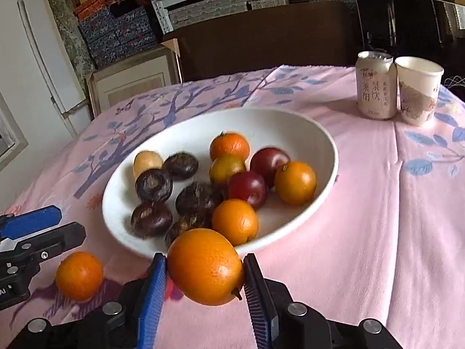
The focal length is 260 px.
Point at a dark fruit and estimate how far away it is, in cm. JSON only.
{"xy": [152, 185], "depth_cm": 26.9}
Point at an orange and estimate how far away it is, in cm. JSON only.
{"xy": [205, 268], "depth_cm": 10.7}
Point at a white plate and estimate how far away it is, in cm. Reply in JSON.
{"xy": [293, 132], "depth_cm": 29.5}
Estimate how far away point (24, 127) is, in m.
1.11
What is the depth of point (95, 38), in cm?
128.9
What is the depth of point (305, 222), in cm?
21.6
